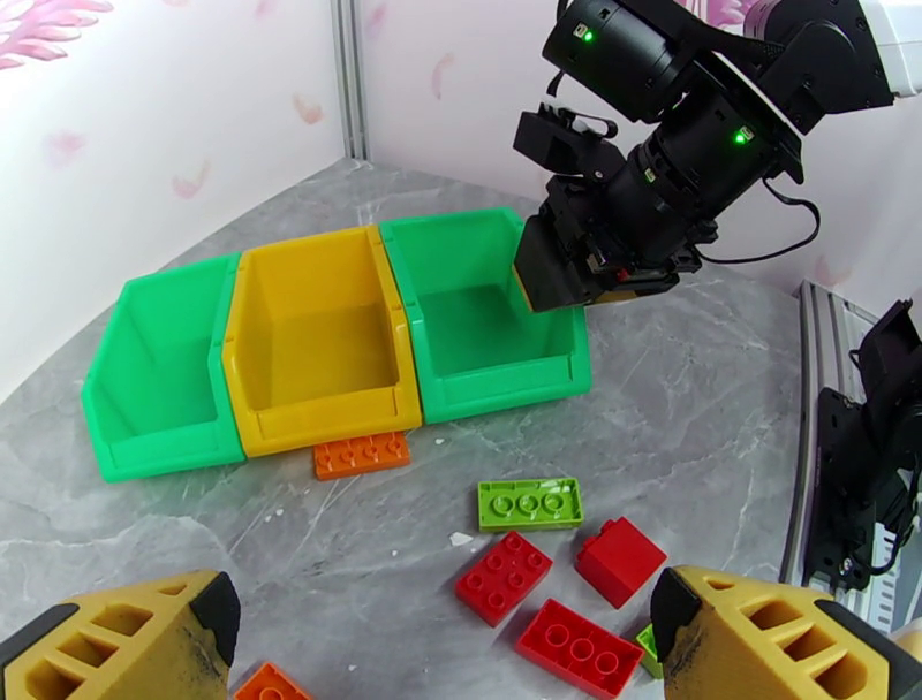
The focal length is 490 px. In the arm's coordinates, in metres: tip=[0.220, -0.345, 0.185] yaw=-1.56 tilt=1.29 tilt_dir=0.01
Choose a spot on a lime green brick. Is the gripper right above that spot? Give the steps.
Lime green brick: pixel (529, 503)
Where the gripper would land: (455, 695)
Offset right in the picture ≈ 0.047 m
Offset up in the picture ≈ 0.119 m
Picture right, in the arm's axes = (cos(yaw), sin(yaw)) = (cos(-1.56), sin(-1.56)) = (0.011, -1.000)
Picture up, in the arm's axes = (-sin(yaw), cos(yaw)) = (1.000, 0.011)
Move = offset right · picture right + offset up · picture up = 0.047 · (0.011, -1.000) + 0.119 · (1.000, 0.011) = (0.120, -0.046) m
Goal = tip + move = (0.220, -0.345) + (0.120, -0.046) = (0.340, -0.391) m
Distance to move = √(0.120² + (-0.046)²) = 0.129 m
Lined up (within 0.02 m)? 0.129 ≥ 0.02, so no
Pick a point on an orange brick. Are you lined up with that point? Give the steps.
Orange brick: pixel (363, 453)
Where the gripper would land: (455, 695)
Offset right in the picture ≈ -0.059 m
Offset up in the picture ≈ 0.158 m
Picture right, in the arm's axes = (cos(yaw), sin(yaw)) = (cos(-1.56), sin(-1.56)) = (0.011, -1.000)
Picture up, in the arm's axes = (-sin(yaw), cos(yaw)) = (1.000, 0.011)
Move = offset right · picture right + offset up · picture up = -0.059 · (0.011, -1.000) + 0.158 · (1.000, 0.011) = (0.157, 0.061) m
Goal = tip + move = (0.220, -0.345) + (0.157, 0.061) = (0.377, -0.284) m
Distance to move = √(0.157² + 0.061²) = 0.168 m
Lined up (within 0.02 m)? 0.168 ≥ 0.02, so no
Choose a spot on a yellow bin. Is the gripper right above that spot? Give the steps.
Yellow bin: pixel (327, 421)
Where the gripper would land: (455, 695)
Offset right in the picture ≈ -0.079 m
Offset up in the picture ≈ 0.161 m
Picture right, in the arm's axes = (cos(yaw), sin(yaw)) = (cos(-1.56), sin(-1.56)) = (0.011, -1.000)
Picture up, in the arm's axes = (-sin(yaw), cos(yaw)) = (1.000, 0.011)
Move = offset right · picture right + offset up · picture up = -0.079 · (0.011, -1.000) + 0.161 · (1.000, 0.011) = (0.160, 0.081) m
Goal = tip + move = (0.220, -0.345) + (0.160, 0.081) = (0.380, -0.264) m
Distance to move = √(0.160² + 0.081²) = 0.179 m
Lined up (within 0.02 m)? 0.179 ≥ 0.02, so no
